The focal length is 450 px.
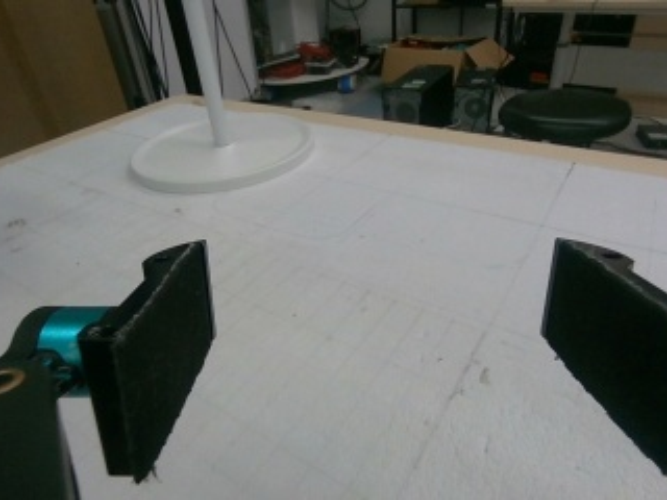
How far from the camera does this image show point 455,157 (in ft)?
1.54

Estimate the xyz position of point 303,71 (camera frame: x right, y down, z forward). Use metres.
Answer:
(-0.197, -1.162, 2.946)

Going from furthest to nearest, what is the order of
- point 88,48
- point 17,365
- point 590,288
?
point 88,48 → point 590,288 → point 17,365

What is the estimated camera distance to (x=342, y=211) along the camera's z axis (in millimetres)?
395

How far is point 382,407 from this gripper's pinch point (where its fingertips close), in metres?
0.14

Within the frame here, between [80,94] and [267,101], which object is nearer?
[80,94]

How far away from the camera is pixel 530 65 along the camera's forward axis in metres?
2.69

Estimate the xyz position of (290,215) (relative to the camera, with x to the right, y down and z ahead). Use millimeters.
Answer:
(-37, -30, 398)

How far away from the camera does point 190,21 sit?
452 millimetres

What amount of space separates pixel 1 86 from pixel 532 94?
1.69 m

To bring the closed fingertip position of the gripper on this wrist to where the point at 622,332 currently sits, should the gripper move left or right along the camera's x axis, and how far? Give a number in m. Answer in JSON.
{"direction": "right", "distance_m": 0.042}

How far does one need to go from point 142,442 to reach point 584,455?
0.665 ft

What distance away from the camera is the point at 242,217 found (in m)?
0.40

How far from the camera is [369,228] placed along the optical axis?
0.37 m

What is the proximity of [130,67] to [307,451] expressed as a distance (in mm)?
2124

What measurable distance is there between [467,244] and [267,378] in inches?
7.09

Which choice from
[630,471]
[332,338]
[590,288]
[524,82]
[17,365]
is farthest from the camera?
[524,82]

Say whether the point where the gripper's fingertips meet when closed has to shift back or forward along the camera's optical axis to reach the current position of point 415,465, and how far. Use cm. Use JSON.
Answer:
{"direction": "forward", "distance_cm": 9.1}

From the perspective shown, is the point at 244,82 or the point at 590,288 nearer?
the point at 590,288

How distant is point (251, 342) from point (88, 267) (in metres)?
0.17

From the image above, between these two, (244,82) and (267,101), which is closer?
(244,82)

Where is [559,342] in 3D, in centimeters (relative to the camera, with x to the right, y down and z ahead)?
(4.9, 2.0, 9.7)

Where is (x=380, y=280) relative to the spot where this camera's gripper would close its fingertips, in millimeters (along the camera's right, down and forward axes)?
(24, 15, 202)

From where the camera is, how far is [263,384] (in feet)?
0.81

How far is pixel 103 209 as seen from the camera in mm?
436

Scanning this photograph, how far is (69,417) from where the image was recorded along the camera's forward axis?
23.7 cm

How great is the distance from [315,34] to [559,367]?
3372 millimetres
